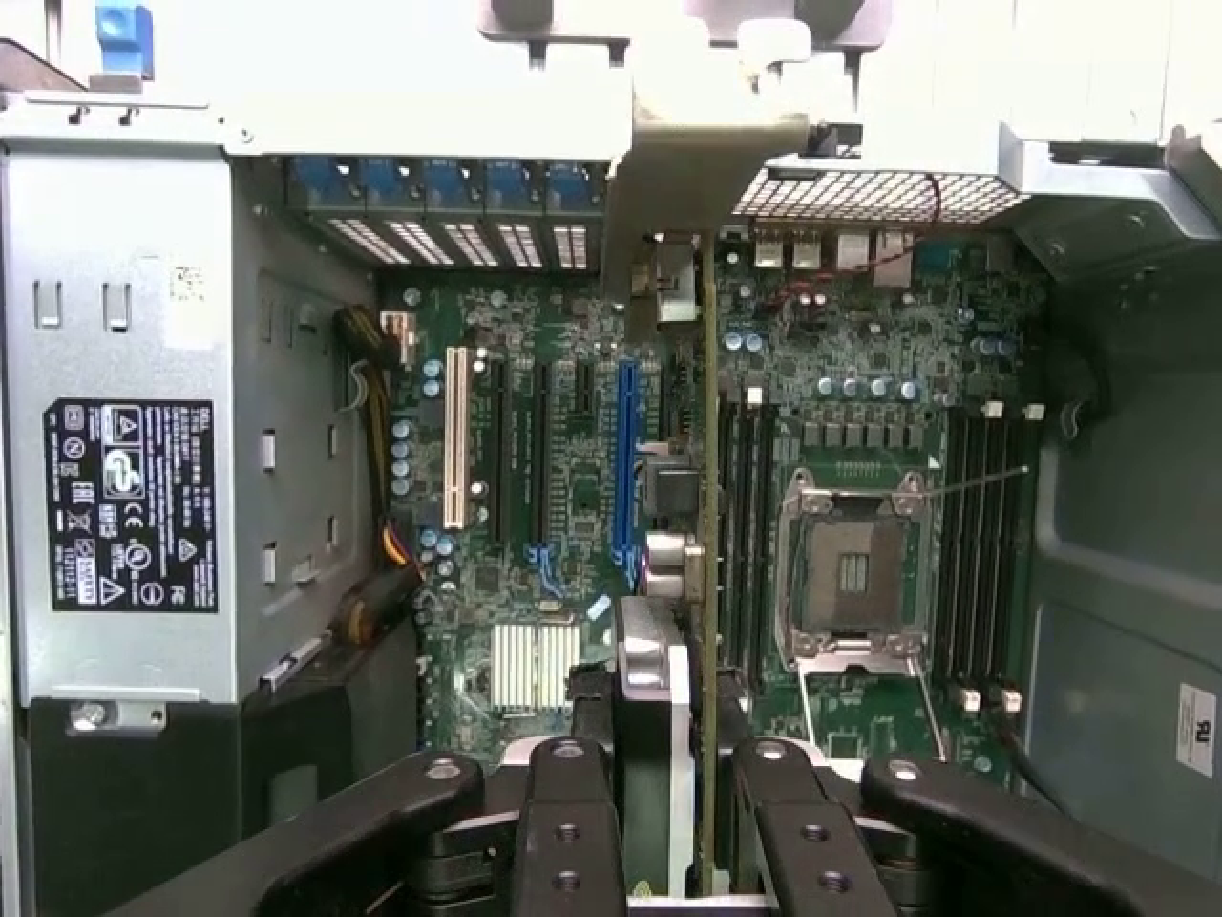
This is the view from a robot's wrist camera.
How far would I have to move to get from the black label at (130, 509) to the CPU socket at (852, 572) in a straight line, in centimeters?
Roughly 30.9 cm in a straight line.
